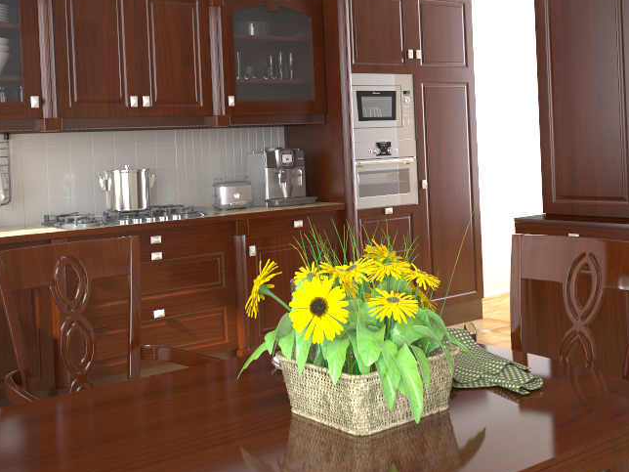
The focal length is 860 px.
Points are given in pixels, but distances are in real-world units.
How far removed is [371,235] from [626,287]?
3.36m

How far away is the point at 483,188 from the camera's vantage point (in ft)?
20.2

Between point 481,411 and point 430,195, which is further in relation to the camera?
point 430,195

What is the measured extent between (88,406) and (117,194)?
9.79 ft

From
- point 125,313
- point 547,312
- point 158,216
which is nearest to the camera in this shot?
point 547,312

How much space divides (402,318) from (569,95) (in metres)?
2.58

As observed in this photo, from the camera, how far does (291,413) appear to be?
1.28 meters

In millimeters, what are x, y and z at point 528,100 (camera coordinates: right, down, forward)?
(1625, -1025, 6393)

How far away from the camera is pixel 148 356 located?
6.87 feet

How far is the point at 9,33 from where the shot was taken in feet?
12.6

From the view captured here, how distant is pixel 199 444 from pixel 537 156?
5.69m

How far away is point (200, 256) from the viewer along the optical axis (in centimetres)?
430

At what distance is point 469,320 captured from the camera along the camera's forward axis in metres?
5.38

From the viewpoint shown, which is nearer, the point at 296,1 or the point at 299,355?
the point at 299,355

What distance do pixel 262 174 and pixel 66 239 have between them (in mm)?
1232

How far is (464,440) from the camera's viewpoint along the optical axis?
112cm

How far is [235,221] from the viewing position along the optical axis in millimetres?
4349

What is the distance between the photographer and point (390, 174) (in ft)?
16.2

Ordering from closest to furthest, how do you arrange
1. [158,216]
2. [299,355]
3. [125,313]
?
[299,355], [125,313], [158,216]

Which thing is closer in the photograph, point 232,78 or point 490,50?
point 232,78

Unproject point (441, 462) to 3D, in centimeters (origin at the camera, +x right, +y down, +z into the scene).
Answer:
(15, 27, 105)

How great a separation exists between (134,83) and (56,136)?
57 centimetres

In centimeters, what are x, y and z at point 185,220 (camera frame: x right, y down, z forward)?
(-61, -8, 418)
